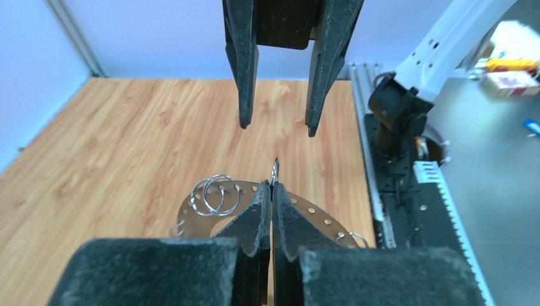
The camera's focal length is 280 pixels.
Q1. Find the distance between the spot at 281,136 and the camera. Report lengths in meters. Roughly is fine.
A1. Around 0.57 m.

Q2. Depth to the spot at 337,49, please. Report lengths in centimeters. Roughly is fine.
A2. 15 cm.

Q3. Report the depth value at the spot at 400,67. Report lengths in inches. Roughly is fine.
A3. It's 17 in away.

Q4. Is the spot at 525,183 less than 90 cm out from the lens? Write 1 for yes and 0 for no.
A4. 1

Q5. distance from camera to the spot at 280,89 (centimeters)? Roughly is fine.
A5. Estimated at 68 cm.

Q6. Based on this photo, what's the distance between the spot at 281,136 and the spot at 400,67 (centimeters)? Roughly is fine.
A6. Around 25 cm.

